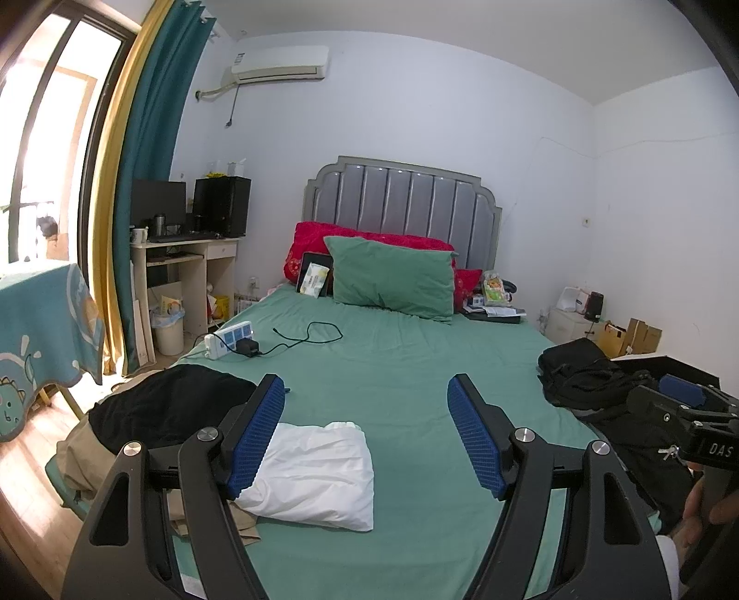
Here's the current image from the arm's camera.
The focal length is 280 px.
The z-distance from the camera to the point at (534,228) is 2.00 metres.
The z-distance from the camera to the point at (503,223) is 2.00 metres.
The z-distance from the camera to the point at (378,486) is 0.41 metres.
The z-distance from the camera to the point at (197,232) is 1.67 metres.
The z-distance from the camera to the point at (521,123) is 1.77 metres.
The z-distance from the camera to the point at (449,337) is 1.17 metres.
